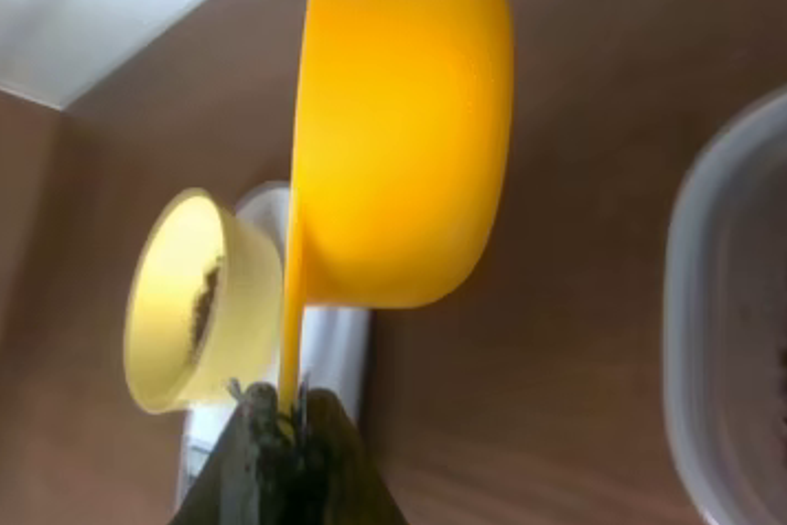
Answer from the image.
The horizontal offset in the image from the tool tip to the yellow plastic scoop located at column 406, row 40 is 17 mm right.
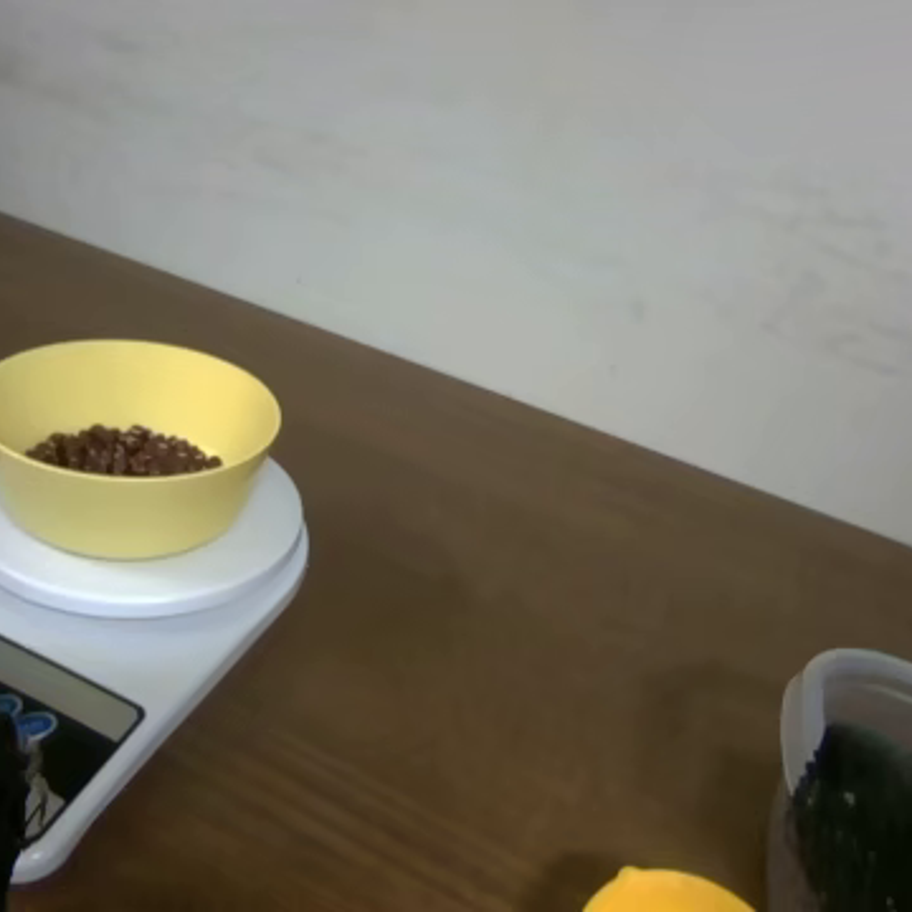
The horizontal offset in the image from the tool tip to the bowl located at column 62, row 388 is 163 mm left.
